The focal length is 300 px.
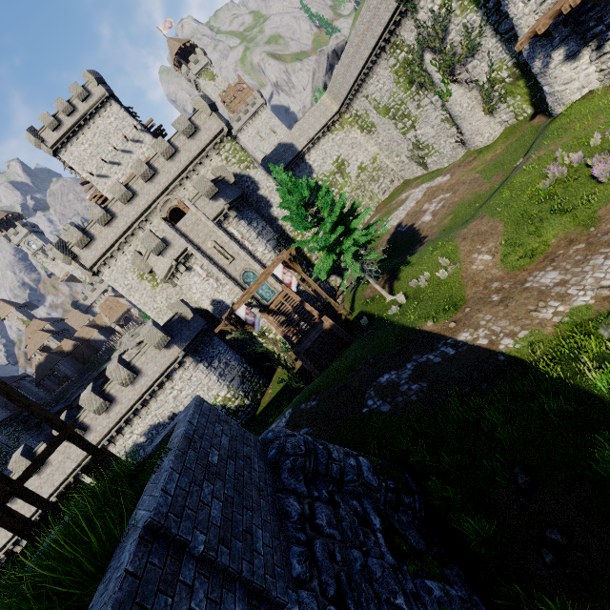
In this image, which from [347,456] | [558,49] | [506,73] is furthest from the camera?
[506,73]

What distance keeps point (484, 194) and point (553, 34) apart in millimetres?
8917

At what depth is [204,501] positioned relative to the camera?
4105 millimetres

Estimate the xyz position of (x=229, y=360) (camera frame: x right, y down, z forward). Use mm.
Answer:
(-7018, 5164, 28250)

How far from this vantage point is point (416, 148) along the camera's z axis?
120ft

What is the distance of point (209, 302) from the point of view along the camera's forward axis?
101 ft

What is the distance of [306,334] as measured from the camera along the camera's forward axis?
2331 cm

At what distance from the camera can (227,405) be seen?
2708cm

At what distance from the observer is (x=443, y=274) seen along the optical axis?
669 inches

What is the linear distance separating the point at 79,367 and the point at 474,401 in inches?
2955

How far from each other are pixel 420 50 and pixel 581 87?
14485 millimetres

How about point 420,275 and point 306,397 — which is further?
point 420,275

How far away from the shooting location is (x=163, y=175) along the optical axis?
30516 millimetres

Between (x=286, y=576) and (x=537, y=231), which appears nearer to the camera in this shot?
(x=286, y=576)

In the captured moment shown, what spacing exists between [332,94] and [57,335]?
7233cm

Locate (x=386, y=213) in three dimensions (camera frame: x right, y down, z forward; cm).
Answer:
(998, -1114, 3734)

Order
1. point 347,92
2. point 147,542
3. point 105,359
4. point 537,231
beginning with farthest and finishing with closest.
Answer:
point 105,359, point 347,92, point 537,231, point 147,542

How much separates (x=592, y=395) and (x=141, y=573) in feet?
32.1

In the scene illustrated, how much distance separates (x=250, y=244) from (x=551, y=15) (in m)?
24.5

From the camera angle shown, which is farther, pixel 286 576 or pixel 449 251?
pixel 449 251

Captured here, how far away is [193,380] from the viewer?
26312 mm

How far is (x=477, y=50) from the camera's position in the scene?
76.6ft

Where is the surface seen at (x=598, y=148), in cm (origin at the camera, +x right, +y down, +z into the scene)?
(1441, -771, 1500)
